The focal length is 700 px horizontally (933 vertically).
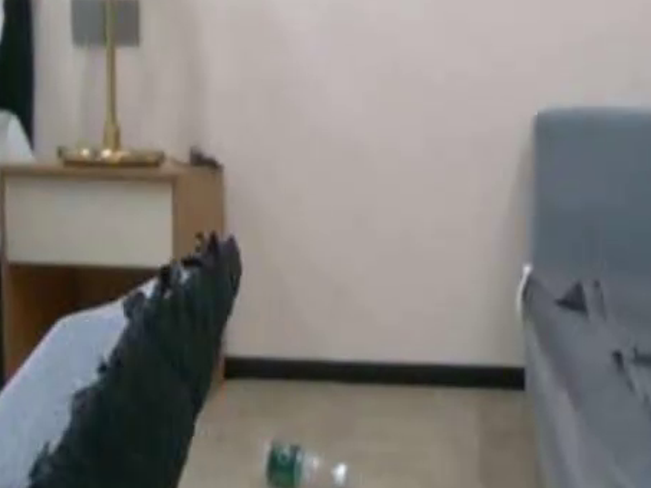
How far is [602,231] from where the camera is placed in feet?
5.37

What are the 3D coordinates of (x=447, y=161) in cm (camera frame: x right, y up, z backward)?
(33.9, 16.9, -188.6)

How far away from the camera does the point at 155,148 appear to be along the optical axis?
203.5cm

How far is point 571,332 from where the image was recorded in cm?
98.1

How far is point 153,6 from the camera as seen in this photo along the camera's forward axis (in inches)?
79.19

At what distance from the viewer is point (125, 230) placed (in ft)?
5.57

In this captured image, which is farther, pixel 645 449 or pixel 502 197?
pixel 502 197

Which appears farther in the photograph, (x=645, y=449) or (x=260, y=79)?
(x=260, y=79)

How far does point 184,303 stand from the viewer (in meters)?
0.10

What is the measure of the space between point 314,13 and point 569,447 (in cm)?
133.3

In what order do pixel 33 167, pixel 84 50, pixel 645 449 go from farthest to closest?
pixel 84 50
pixel 33 167
pixel 645 449

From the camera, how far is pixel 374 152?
192.2cm

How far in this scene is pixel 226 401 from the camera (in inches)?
73.19

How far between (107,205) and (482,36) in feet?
3.20

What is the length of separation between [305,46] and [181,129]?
14.92 inches

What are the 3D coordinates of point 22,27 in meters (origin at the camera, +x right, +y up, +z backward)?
(-0.774, 0.426, -2.047)

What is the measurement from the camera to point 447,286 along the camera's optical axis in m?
1.91

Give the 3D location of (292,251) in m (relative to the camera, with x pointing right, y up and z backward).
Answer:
(-0.078, -0.017, -1.982)

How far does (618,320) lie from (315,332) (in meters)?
1.14

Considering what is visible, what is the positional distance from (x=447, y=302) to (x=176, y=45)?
0.90m

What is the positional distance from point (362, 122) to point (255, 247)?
1.294ft

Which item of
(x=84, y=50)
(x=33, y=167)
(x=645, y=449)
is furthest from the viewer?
(x=84, y=50)
